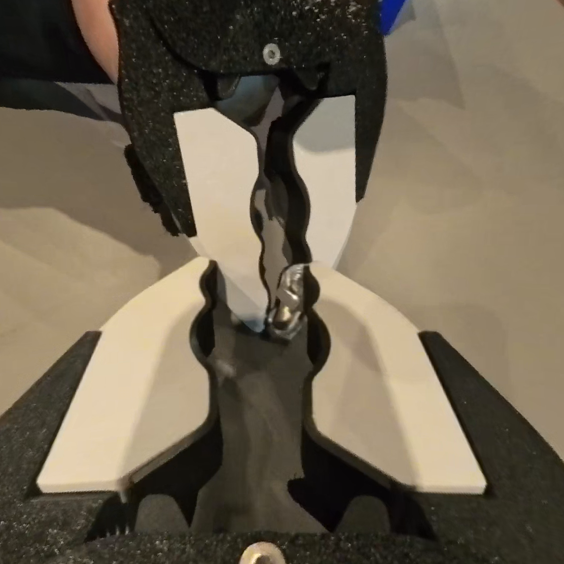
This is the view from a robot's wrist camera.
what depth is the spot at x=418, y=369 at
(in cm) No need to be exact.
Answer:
8 cm
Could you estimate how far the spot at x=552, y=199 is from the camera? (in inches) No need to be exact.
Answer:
11 in
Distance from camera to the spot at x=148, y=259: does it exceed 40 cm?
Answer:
no
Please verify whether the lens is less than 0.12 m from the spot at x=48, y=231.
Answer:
no
